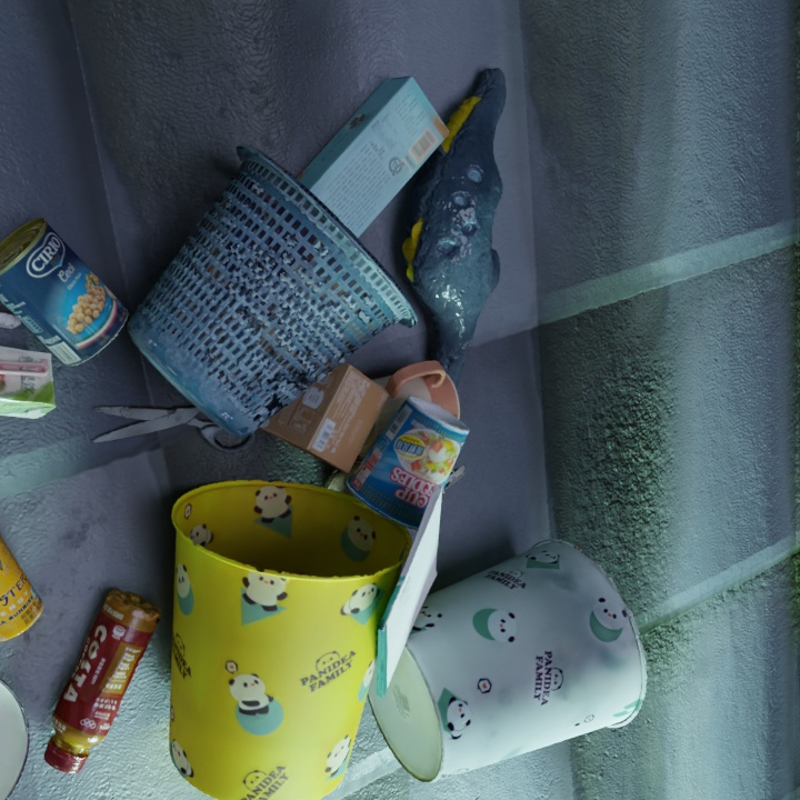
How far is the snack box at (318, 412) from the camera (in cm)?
102.6
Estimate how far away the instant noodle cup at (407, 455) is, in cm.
101.9
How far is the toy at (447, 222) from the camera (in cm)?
109.4
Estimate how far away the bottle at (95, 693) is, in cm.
99.2
